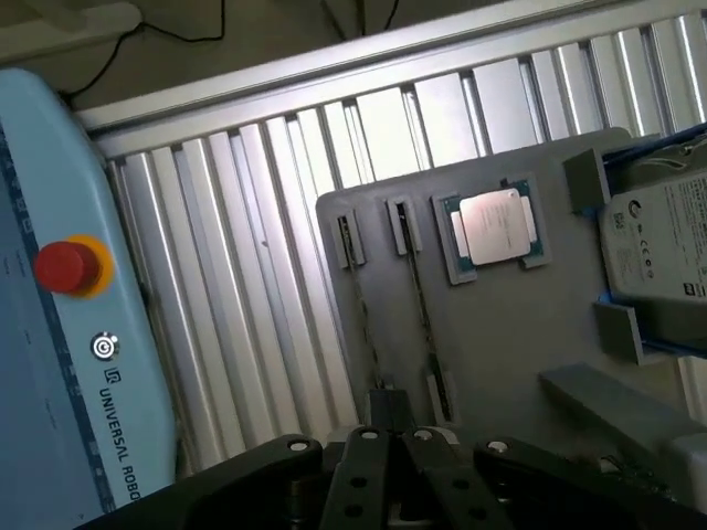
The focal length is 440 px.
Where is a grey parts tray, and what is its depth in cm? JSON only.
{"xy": [514, 322], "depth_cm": 28.0}
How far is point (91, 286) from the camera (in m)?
0.252
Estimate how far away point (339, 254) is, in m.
0.261
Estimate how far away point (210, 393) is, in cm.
29.7
